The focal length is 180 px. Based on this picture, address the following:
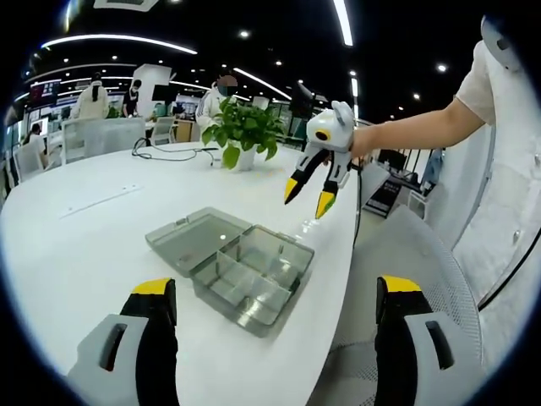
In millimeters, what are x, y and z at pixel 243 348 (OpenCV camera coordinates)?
(-35, 165, 148)

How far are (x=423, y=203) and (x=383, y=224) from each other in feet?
7.132

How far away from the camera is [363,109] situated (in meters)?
4.550

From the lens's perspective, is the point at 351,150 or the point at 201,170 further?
the point at 201,170

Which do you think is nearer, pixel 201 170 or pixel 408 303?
pixel 408 303

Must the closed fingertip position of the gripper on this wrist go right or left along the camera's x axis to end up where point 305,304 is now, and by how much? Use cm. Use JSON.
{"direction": "right", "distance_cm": 4.1}

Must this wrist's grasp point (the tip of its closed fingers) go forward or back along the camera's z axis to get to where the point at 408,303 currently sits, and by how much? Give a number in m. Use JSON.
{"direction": "back", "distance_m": 0.054}

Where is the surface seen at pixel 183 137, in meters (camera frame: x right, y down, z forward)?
(-2.363, -1.672, 3.958)

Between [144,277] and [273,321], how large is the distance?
7.49 inches

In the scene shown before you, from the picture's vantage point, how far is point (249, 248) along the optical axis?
305 millimetres

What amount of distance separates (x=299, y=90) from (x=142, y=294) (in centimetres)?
223.1

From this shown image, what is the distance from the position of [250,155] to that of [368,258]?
59.7cm

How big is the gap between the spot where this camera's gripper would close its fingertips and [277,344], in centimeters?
11.9

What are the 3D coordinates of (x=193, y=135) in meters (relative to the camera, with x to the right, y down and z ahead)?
(-2.079, -1.716, 4.048)

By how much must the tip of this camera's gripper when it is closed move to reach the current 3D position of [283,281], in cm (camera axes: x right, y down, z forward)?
(1.1, 6.5, 14.5)

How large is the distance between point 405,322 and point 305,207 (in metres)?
0.491

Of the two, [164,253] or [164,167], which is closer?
[164,253]

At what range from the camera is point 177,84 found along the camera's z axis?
3.861 metres

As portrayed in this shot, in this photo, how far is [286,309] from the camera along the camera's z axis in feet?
0.702

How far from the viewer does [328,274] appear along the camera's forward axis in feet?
0.961

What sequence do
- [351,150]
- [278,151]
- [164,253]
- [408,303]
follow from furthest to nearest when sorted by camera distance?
[278,151]
[351,150]
[164,253]
[408,303]

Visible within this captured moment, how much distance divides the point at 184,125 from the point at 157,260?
4.713 metres

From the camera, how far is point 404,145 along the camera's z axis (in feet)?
0.941

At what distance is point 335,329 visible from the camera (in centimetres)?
18.9

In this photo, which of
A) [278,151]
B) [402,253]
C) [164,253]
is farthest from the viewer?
[278,151]

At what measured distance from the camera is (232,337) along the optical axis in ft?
0.518

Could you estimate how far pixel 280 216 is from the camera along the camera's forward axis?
0.455 m
